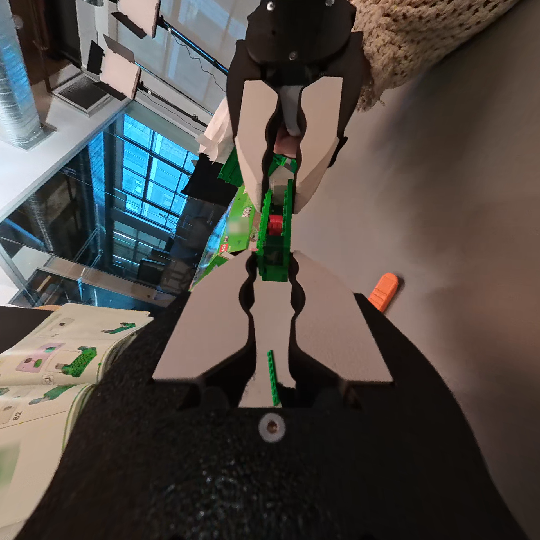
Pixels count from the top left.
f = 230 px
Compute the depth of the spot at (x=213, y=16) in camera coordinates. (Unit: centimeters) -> Approximately 300.7cm.
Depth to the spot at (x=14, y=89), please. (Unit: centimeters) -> Approximately 210.1cm.
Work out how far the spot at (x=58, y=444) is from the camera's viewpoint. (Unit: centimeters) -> The camera is 27.3cm from the spot at (x=58, y=444).
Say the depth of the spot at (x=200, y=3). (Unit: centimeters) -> Depth: 292.4cm.
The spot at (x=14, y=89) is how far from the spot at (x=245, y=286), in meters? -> Approximately 3.521m.
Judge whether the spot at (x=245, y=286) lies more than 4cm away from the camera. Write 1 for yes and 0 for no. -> 1
